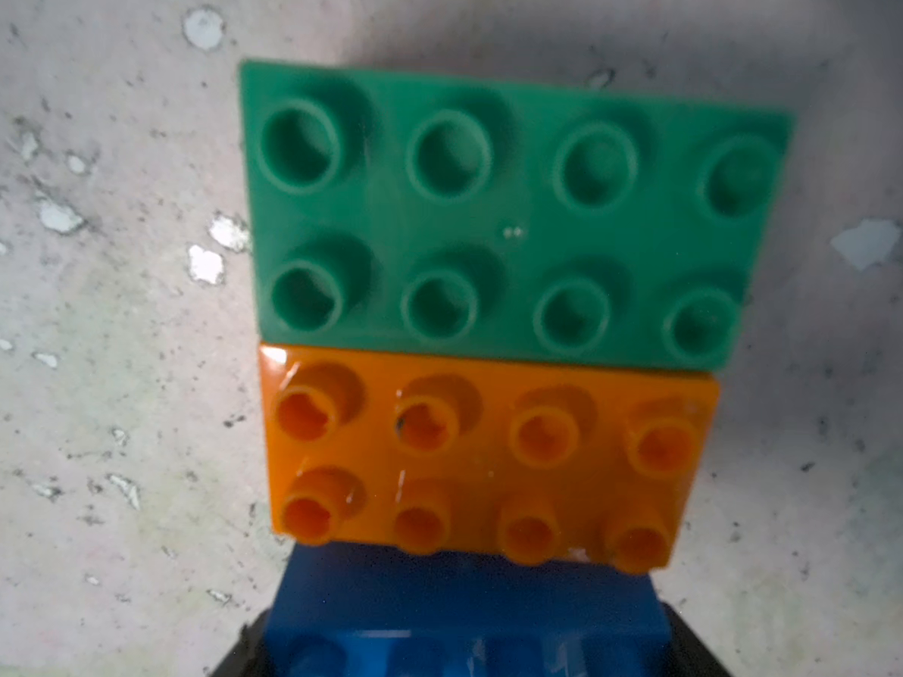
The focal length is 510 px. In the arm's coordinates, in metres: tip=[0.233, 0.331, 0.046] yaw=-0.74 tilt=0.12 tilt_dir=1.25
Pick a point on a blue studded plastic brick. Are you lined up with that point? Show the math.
Blue studded plastic brick: pixel (464, 603)
Going straight down, the gripper lands at: (454, 623)
Offset right in the picture ≈ 0.001 m
Offset up in the picture ≈ 0.013 m
Picture right, in the arm's axes = (cos(yaw), sin(yaw)) = (cos(-0.74), sin(-0.74)) = (0.738, -0.674)
Picture up, in the arm's axes = (-sin(yaw), cos(yaw)) = (0.674, 0.738)
Move = offset right × picture right + offset up × picture up = 0.001 × (0.738, -0.674) + 0.013 × (0.674, 0.738) = (0.010, 0.009) m
New position = tip + move = (0.233, 0.331) + (0.010, 0.009) = (0.243, 0.340) m
Length of the move = √(0.010² + 0.009²) = 0.013 m
Lined up (within 0.02 m)? 0.013 < 0.02, so yes
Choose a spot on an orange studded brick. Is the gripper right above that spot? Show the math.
Orange studded brick: pixel (491, 462)
Going straight down, the gripper lands at: (454, 623)
Offset right in the picture ≈ 0.005 m
Offset up in the picture ≈ 0.038 m
Picture right, in the arm's axes = (cos(yaw), sin(yaw)) = (cos(-0.74), sin(-0.74)) = (0.738, -0.674)
Picture up, in the arm's axes = (-sin(yaw), cos(yaw)) = (0.674, 0.738)
Move = offset right × picture right + offset up × picture up = 0.005 × (0.738, -0.674) + 0.038 × (0.674, 0.738) = (0.029, 0.025) m
New position = tip + move = (0.233, 0.331) + (0.029, 0.025) = (0.262, 0.356) m
Length of the move = √(0.029² + 0.025²) = 0.038 m
Lined up (within 0.02 m)? 0.038 ≥ 0.02, so no
